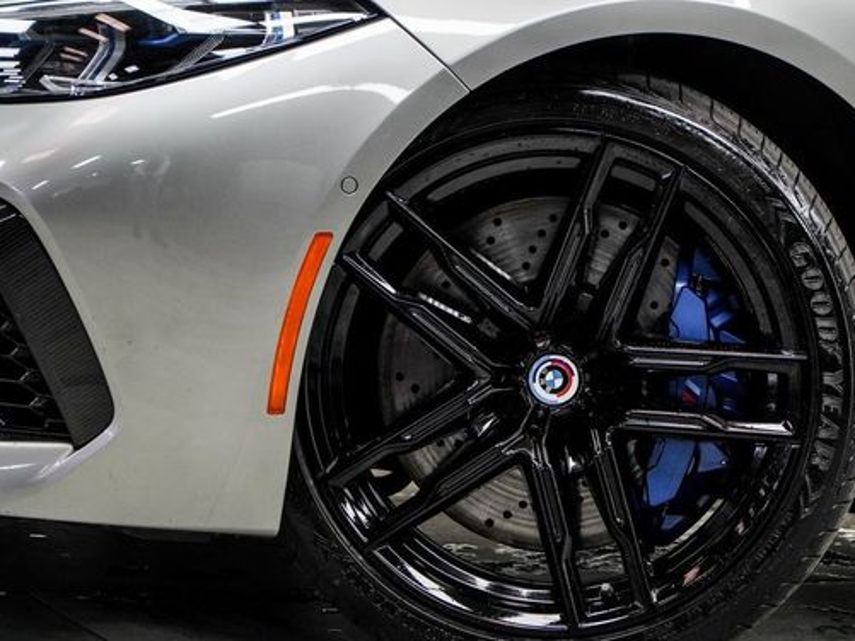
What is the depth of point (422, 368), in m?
3.71
